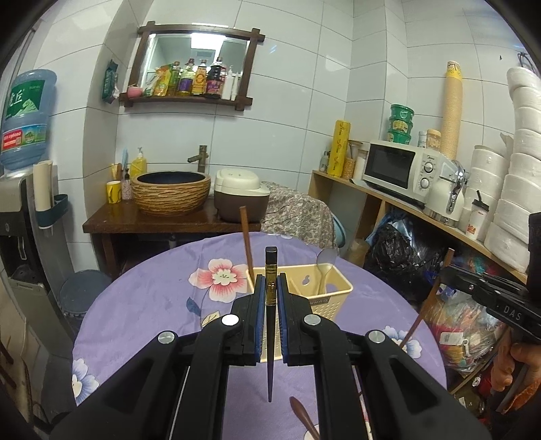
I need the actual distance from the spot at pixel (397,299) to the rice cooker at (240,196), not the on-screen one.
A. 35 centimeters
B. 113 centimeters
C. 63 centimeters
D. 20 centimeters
C
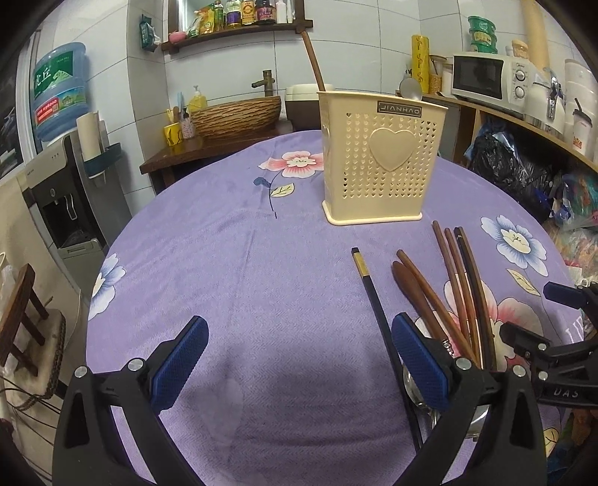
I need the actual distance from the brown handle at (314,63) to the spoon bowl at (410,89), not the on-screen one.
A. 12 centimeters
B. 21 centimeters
A
